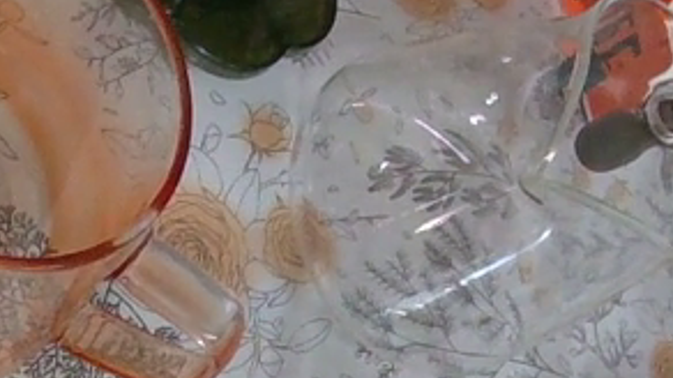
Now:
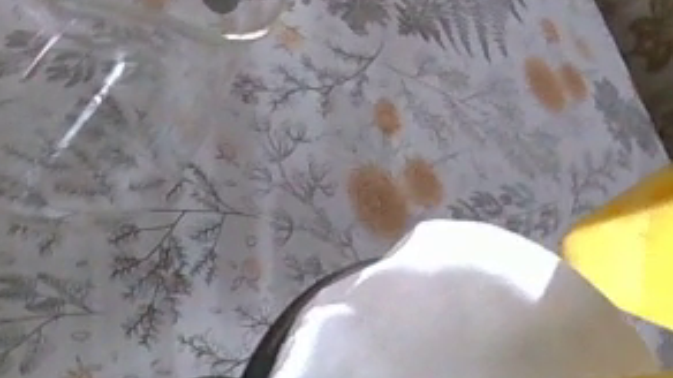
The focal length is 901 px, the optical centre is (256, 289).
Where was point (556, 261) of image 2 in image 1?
moved
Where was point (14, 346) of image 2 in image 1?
out of view
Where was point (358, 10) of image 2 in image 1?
out of view
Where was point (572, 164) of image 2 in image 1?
out of view
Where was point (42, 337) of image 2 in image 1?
out of view
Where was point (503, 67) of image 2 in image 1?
out of view
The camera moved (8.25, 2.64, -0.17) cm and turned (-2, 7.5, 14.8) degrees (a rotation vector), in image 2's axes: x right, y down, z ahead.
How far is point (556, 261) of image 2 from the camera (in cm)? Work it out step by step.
Match in image 1: it moved, so can't triangulate
Depth by eye ≈ 16.2 cm
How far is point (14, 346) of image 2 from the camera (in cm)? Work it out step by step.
Match in image 1: out of view, so can't triangulate
Depth by eye ≈ 29.6 cm
